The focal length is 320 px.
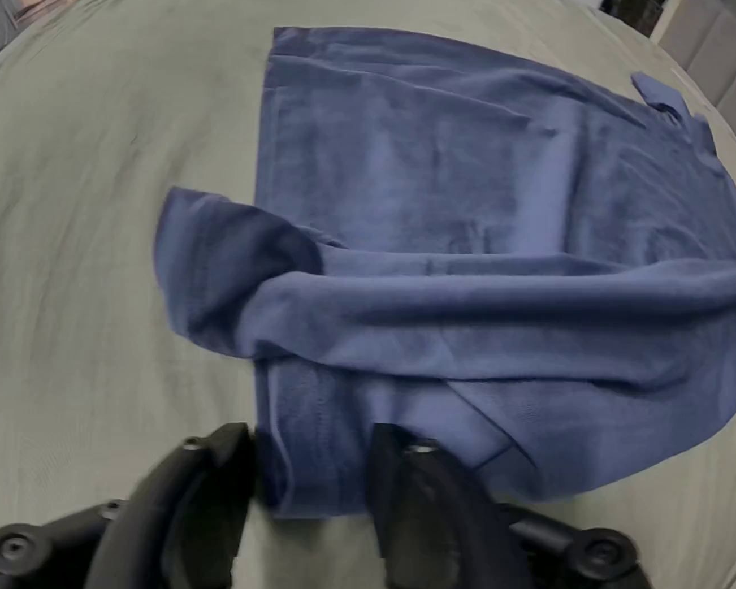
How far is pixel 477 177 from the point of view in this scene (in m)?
0.197

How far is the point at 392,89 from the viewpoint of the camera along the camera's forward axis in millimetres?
214

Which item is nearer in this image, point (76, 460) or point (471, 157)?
point (76, 460)

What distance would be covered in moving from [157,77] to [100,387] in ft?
0.729

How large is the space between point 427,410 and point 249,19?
0.340m

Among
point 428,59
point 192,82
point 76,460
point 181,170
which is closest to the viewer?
point 76,460

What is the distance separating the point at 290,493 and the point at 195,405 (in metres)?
0.060

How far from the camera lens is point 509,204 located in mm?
193

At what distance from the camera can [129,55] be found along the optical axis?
183 millimetres

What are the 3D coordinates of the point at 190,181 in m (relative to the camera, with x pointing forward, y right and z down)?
(0.136, -0.086, -0.057)

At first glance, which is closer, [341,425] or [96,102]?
[341,425]

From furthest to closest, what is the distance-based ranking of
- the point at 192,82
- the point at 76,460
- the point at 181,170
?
the point at 192,82 > the point at 181,170 > the point at 76,460

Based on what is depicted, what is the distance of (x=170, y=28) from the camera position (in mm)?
203

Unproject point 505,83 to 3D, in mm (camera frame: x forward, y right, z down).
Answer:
(237, 132, -185)

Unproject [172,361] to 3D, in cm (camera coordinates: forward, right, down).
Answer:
(10.6, -7.4, 2.7)

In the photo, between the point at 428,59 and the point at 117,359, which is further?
the point at 428,59

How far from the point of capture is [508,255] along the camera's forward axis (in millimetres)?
171

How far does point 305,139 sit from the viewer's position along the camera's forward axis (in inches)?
7.52

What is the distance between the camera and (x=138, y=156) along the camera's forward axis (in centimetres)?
13.9

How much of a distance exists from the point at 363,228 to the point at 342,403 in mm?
91

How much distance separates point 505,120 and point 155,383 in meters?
0.282

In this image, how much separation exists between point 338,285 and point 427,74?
21.0 centimetres

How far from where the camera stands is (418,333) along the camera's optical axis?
146 mm
